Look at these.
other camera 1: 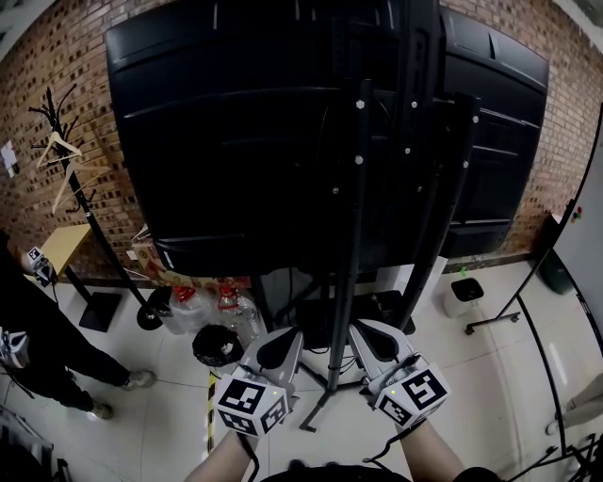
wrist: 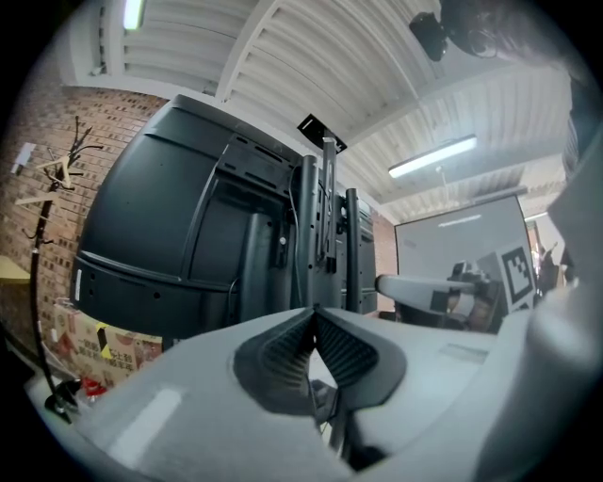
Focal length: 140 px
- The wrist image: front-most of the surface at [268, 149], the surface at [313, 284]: The surface at [313, 284]
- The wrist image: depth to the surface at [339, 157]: 1.843 m
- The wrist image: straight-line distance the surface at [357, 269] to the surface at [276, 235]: 0.261 m
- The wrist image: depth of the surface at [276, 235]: 0.360 m
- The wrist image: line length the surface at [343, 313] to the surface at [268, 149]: 0.538 m
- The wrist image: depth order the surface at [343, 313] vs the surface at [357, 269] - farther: The surface at [357, 269]
